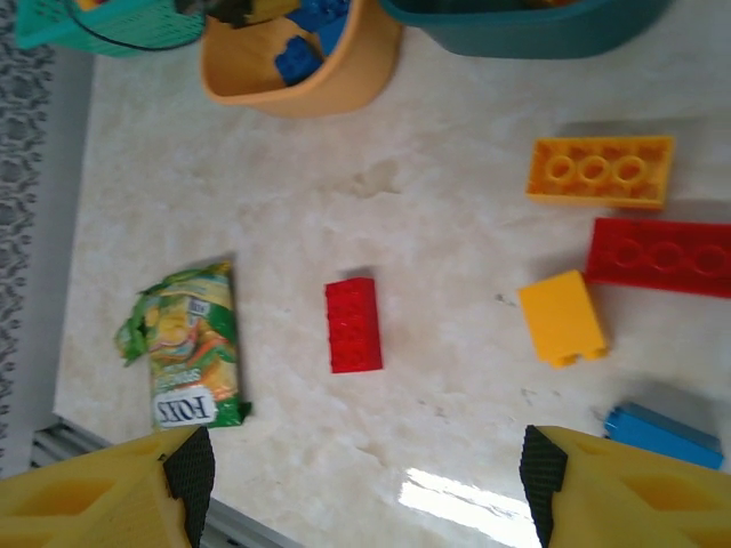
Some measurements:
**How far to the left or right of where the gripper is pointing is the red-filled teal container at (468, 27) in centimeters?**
right by 5

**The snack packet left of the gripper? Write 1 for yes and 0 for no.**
1

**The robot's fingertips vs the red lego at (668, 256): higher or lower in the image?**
lower

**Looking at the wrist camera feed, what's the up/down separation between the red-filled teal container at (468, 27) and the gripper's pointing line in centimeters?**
up by 9

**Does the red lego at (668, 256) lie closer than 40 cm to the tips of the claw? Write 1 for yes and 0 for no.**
1

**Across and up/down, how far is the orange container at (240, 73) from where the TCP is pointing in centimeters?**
left by 11 and up by 6

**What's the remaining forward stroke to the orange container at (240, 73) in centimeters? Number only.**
35

